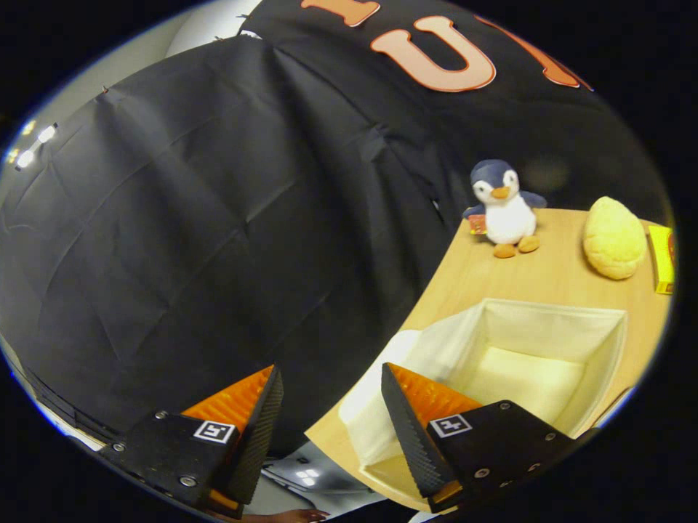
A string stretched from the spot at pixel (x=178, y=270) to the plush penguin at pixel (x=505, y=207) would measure 80.6 centimetres.
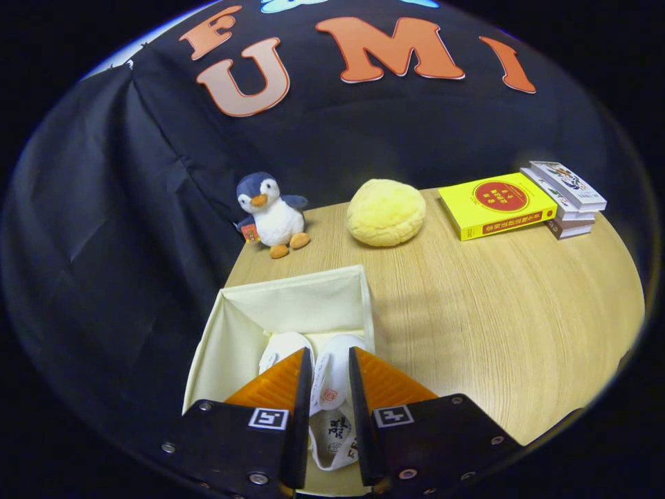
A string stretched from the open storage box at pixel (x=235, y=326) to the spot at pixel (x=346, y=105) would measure 64.9 centimetres.
